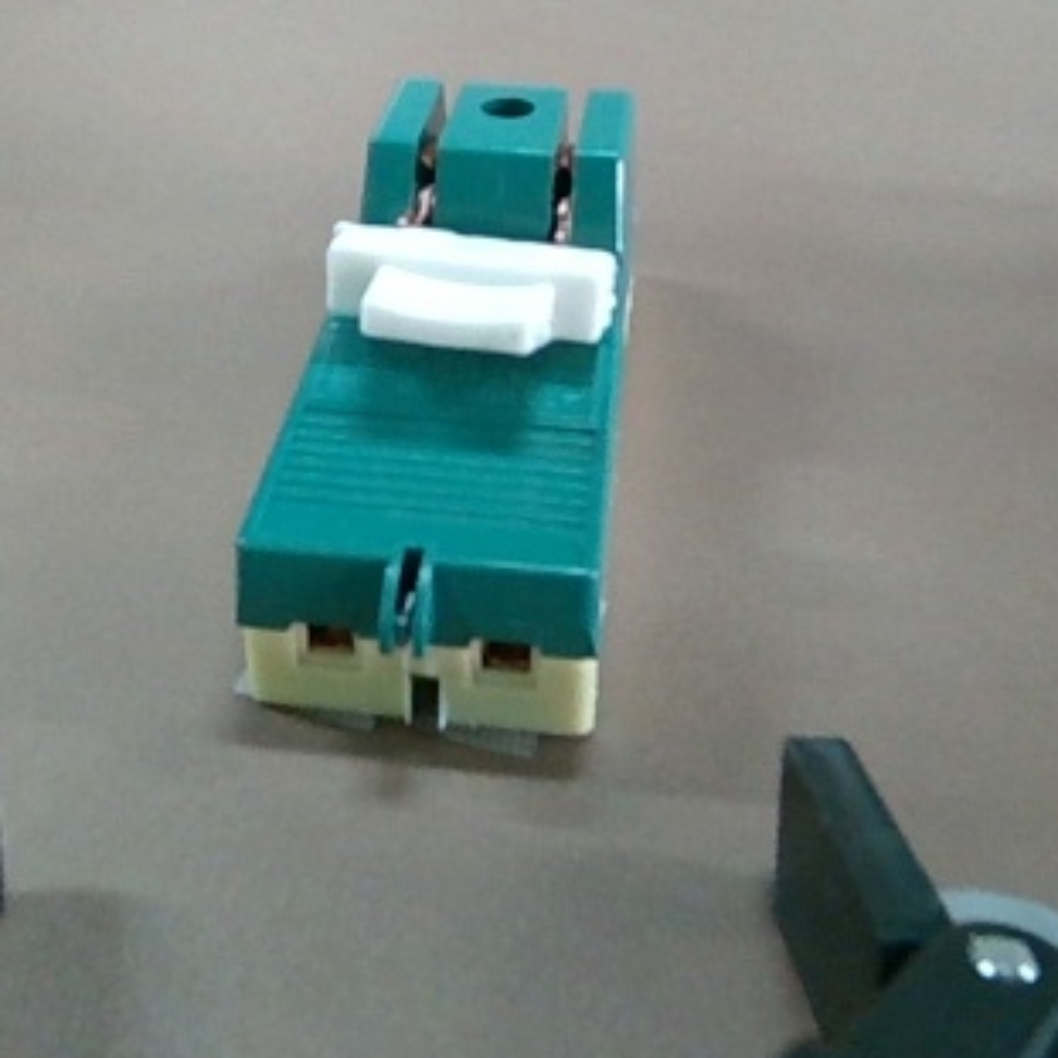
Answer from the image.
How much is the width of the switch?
0.044 m
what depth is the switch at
0.173 m
